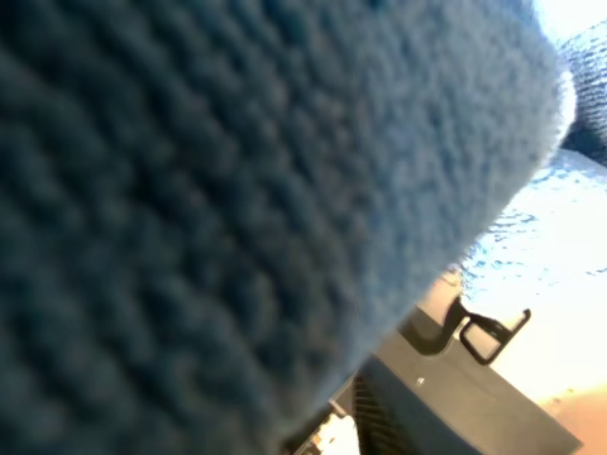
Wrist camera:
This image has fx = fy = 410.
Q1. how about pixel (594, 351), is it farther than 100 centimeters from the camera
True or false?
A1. True.

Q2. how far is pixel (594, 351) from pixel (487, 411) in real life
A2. 72 centimeters.

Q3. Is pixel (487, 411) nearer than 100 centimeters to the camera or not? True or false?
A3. False.

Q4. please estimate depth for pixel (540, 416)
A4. 235 centimeters.

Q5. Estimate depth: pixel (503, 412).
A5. 240 centimeters.

